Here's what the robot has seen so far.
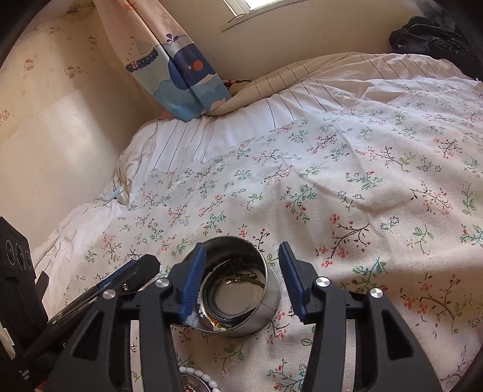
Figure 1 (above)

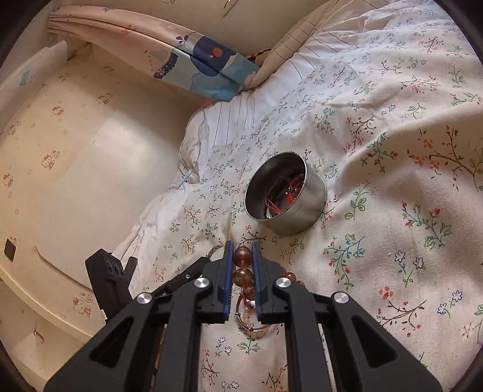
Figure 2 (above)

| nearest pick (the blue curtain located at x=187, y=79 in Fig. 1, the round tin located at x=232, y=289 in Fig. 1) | The round tin. |
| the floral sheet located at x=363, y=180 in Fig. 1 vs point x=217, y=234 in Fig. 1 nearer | The floral sheet located at x=363, y=180 in Fig. 1. |
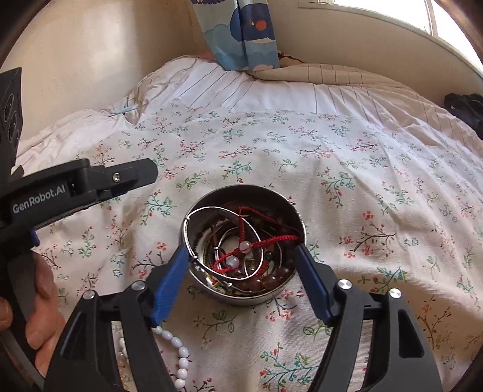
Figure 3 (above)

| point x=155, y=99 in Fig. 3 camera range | 48.1 centimeters. |
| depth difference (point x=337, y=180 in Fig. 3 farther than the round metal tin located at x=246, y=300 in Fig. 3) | 8.3 centimeters. |
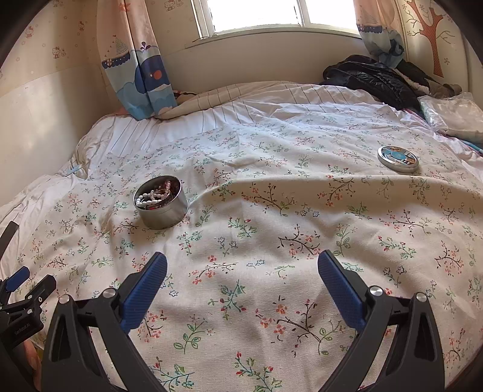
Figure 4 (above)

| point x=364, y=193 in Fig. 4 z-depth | 23.0 centimeters. |
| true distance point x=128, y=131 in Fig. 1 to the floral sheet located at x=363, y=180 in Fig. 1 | 110.4 centimeters. |
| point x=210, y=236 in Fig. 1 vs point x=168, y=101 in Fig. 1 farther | Point x=168, y=101 in Fig. 1. |
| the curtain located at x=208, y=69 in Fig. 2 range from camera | 75.4 centimeters. |
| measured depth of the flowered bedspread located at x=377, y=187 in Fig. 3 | 17.3 centimeters. |
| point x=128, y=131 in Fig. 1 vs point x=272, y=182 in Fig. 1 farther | Point x=128, y=131 in Fig. 1. |
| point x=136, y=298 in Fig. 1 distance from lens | 6.7 centimeters. |
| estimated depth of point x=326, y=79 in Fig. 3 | 54.7 centimeters. |
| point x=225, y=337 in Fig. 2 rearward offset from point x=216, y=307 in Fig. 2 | 11.3 centimeters. |
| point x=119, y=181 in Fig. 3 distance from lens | 9.0 centimeters. |
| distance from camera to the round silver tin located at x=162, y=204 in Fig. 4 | 30.1 centimeters. |
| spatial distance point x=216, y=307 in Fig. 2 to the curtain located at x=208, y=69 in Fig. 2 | 100.8 centimeters. |
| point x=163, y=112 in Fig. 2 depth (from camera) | 102.8 centimeters. |
